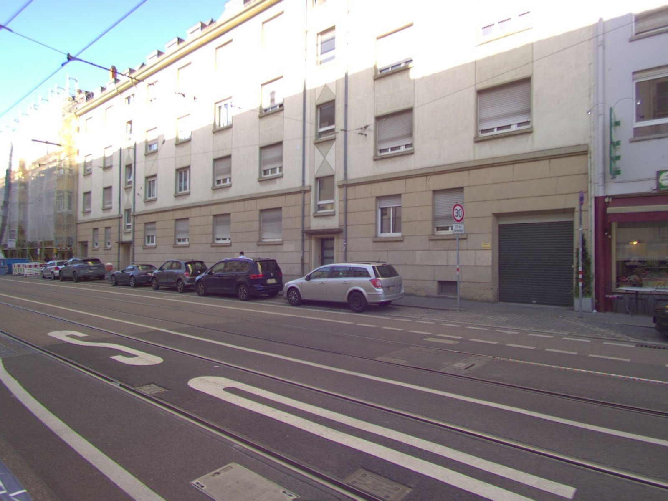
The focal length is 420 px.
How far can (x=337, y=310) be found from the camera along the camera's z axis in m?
13.5

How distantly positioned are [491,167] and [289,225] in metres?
9.66

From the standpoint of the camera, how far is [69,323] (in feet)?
29.4

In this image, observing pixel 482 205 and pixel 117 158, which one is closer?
pixel 482 205

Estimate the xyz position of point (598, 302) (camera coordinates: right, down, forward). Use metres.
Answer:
(7.57, 1.44, 12.35)

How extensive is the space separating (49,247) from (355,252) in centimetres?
3264

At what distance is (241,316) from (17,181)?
4649 centimetres

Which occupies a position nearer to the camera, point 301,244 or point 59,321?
point 59,321

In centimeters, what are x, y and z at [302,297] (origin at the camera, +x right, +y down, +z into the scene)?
(-110, 157, 1422)

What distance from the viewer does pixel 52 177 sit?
36203 mm

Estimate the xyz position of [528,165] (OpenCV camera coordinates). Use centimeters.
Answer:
(617, -264, 1354)

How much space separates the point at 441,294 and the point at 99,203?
30.5 m

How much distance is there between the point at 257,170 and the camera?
21.7m

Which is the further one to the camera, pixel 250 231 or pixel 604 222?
pixel 250 231

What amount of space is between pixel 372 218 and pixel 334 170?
3.00 m

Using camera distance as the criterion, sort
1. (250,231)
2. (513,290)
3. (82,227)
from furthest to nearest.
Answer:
(82,227)
(250,231)
(513,290)

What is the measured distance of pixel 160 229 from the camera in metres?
27.8

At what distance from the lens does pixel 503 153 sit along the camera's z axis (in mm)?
14014

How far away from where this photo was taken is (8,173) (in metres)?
44.1

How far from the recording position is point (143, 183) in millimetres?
29417

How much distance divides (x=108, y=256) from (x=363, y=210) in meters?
24.7

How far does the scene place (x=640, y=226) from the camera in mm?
12449

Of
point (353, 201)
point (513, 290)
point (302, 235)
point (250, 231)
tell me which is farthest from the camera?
point (250, 231)
